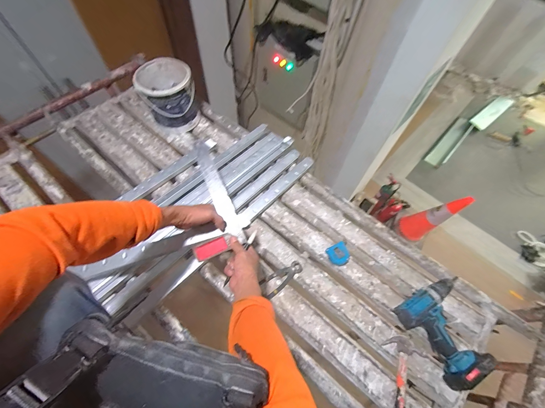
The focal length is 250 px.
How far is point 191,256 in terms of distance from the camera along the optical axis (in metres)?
0.72

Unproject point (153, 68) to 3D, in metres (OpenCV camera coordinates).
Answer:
(-0.435, -0.496, 0.906)

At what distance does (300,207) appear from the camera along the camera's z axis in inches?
33.35

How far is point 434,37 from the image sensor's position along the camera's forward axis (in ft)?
3.62

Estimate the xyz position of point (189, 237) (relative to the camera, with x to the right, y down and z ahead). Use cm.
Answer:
(-21.0, 8.4, 62.5)

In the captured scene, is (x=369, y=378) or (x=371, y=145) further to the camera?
(x=371, y=145)

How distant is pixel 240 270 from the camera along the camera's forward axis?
1.739 feet

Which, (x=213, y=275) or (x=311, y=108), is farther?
(x=311, y=108)

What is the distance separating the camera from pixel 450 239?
2.35m

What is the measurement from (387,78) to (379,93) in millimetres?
99

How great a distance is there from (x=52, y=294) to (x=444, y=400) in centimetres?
81.1

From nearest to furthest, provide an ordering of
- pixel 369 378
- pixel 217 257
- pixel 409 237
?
pixel 369 378, pixel 217 257, pixel 409 237

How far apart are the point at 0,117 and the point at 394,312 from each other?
1803mm

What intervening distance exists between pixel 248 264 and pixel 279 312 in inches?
9.29

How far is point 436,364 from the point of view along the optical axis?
630 mm

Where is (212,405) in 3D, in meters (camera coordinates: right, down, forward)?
(-0.061, 0.204, 0.252)

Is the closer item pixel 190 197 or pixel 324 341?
pixel 324 341

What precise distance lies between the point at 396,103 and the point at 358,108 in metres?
0.22

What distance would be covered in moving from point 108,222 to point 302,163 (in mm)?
650

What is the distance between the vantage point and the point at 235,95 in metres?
2.40

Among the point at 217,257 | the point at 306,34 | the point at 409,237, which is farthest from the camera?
the point at 409,237

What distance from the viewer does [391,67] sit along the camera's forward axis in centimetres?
129.6

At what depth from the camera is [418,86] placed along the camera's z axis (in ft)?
4.24
